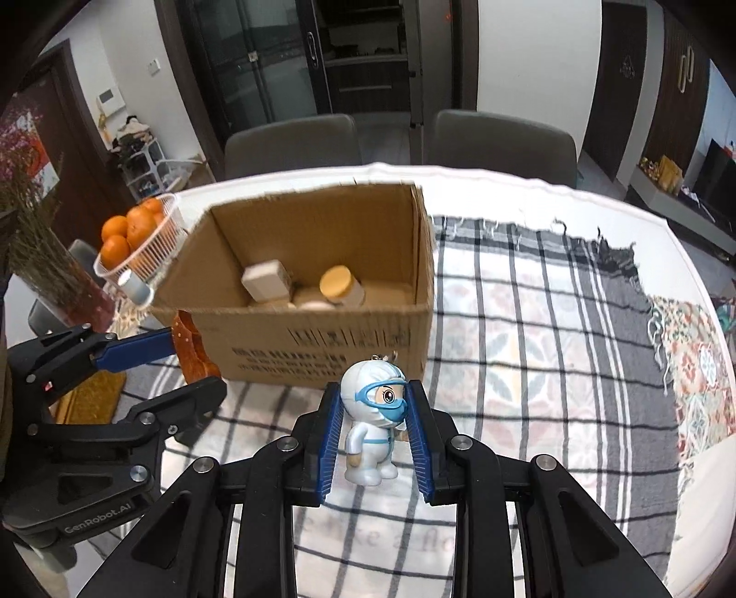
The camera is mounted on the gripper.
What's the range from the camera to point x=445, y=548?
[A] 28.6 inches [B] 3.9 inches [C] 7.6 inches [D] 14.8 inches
[C]
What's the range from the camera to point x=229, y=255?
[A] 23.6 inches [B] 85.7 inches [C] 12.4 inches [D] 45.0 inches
[C]
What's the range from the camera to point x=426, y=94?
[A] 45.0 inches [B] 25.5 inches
[A]
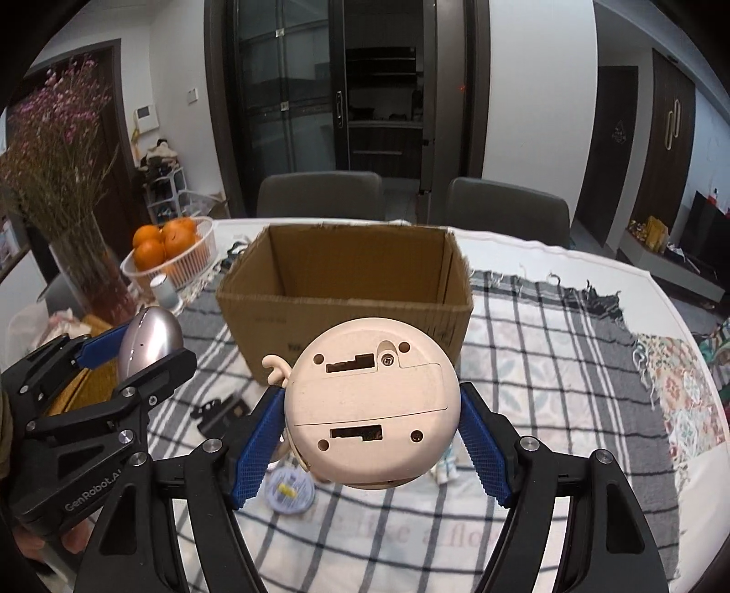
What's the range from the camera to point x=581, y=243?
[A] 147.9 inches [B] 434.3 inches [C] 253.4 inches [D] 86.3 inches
[D]
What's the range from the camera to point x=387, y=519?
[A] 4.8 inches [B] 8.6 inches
[B]
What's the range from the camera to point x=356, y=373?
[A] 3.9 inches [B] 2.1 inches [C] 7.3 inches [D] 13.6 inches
[A]
